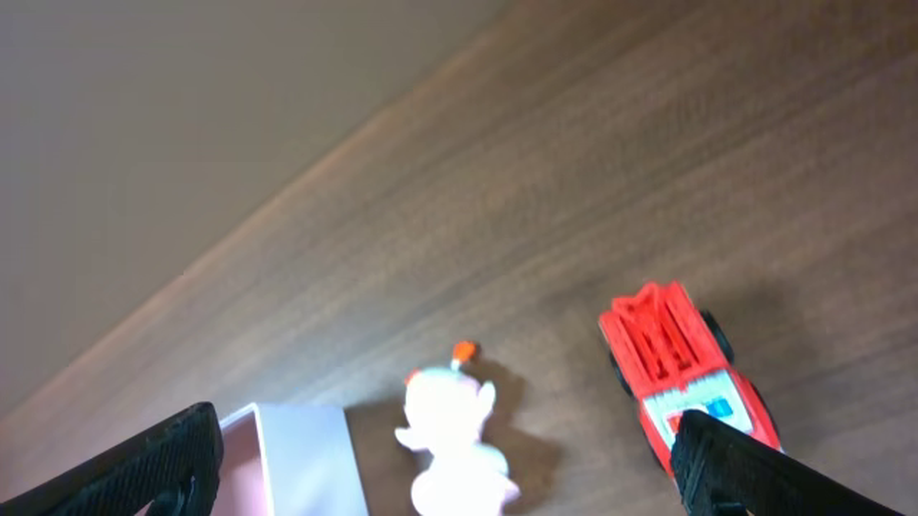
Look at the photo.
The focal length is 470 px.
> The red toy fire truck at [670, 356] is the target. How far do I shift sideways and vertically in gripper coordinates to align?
Go 10 centimeters right and 7 centimeters down.
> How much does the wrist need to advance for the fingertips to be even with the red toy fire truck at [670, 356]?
Close to 11 centimeters.
